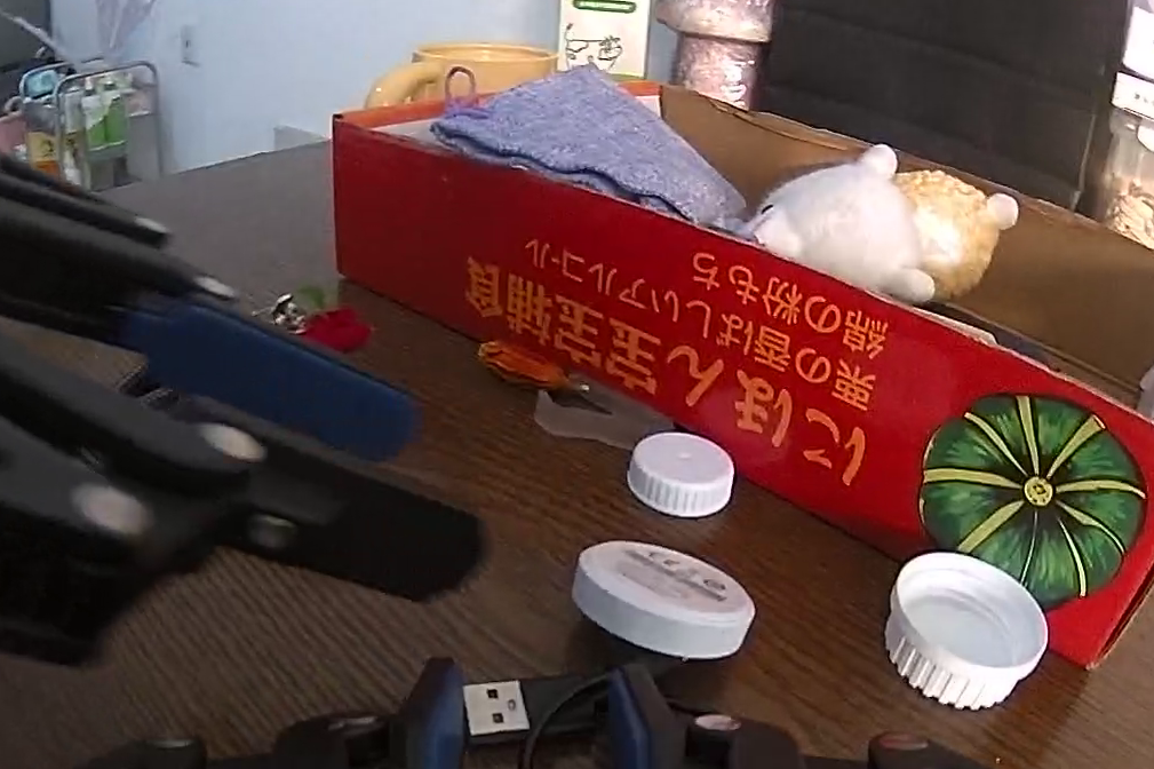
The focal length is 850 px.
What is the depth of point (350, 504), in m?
0.118
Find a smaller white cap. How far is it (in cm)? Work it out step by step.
Location: (677, 470)
Opposite edges: (629, 464), (733, 485)
Span in the image = √((733 − 629)² + (485 − 464)²) = 106 px
Actual span ≈ 3.0 cm
Distance from the camera = focal length × actual span / span in the image = 850 × 3.0 / 106 = 24.1 cm
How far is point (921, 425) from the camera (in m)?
0.198
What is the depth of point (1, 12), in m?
1.971
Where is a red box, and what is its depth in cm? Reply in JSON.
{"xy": [867, 409], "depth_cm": 20.7}
